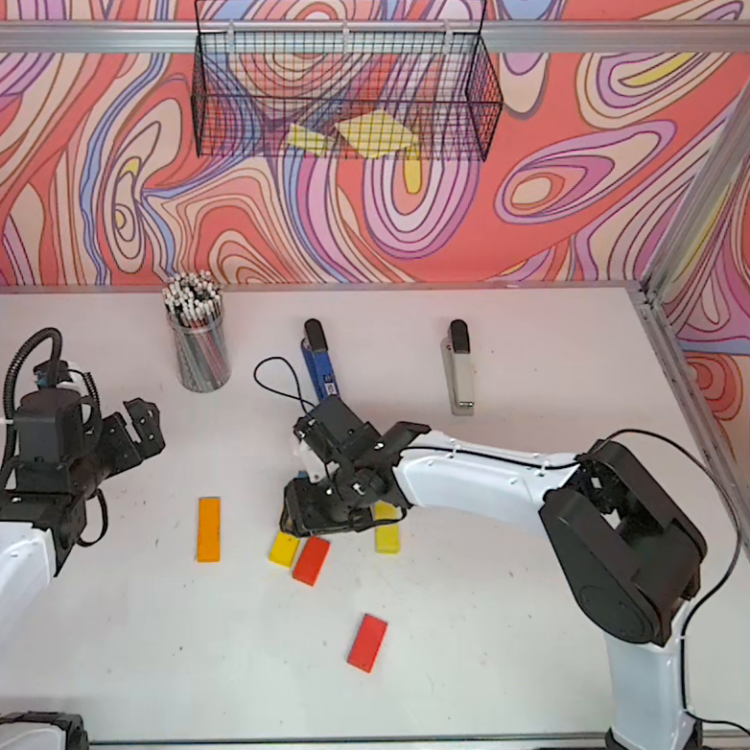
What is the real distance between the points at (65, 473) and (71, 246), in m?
0.635
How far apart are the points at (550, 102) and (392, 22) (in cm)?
26.8
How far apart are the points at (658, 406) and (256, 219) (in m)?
0.698
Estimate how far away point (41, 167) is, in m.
1.085
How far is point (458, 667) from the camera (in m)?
0.839
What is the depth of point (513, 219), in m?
1.175
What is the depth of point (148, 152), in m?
1.074
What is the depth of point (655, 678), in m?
0.570
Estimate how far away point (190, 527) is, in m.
0.947
